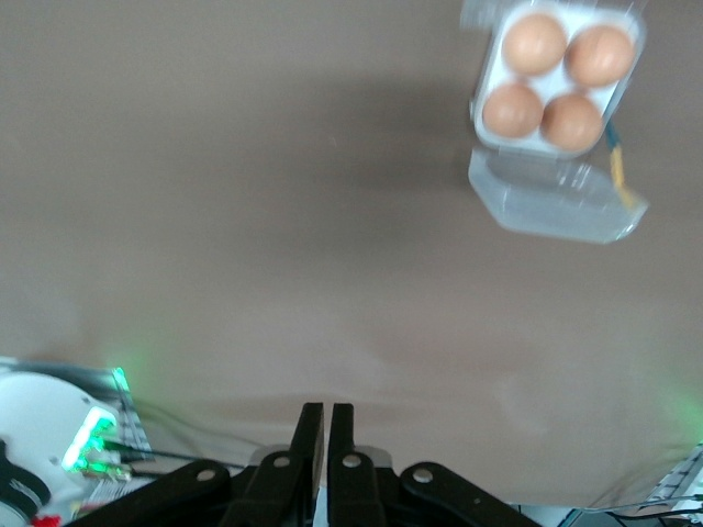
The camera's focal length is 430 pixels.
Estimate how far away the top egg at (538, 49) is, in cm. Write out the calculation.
True size: about 4.2 cm
Opposite edges: (513, 24), (555, 66)
Size in pixels = sqrt((555 - 513)^2 + (66 - 24)^2) = 59 px
Distance = focal length * true size / size in pixels = 430 * 4.2 / 59 = 30.6 cm
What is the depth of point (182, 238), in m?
0.43
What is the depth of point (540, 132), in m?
0.34
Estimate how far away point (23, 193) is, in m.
0.41
